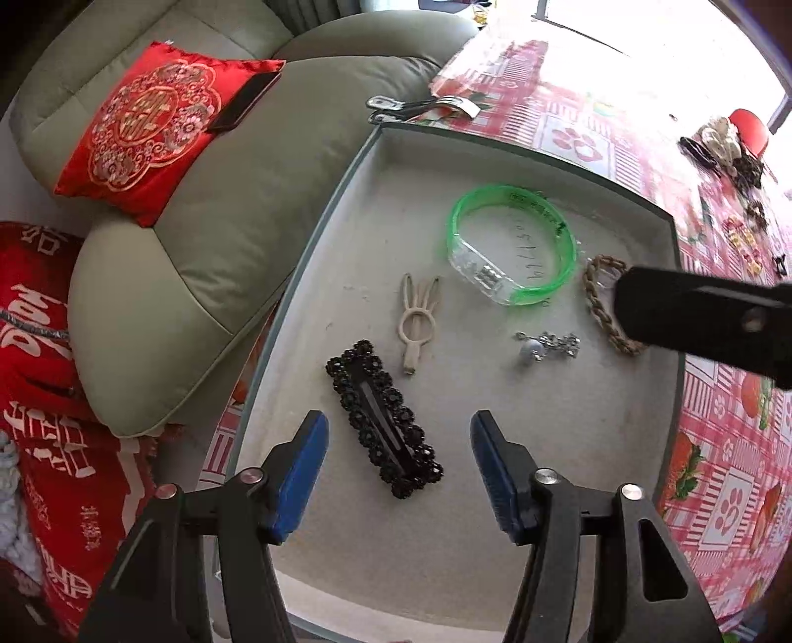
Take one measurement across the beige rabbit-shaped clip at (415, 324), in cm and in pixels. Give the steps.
True size ≈ 4.9 cm
Edge pixels: (411, 375), (420, 284)
Apparent size = √((420 − 411)² + (375 − 284)²) = 91 px
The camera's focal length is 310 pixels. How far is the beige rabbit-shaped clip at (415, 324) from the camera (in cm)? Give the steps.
Distance from the camera = focal length × true size / apparent size = 310 × 4.9 / 91 = 16.7 cm
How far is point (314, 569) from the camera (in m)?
0.13
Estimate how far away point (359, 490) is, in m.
0.14
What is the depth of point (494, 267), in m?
0.14
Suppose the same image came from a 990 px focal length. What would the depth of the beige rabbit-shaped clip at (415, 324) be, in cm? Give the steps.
Distance from the camera = focal length × true size / apparent size = 990 × 4.9 / 91 = 53.3 cm
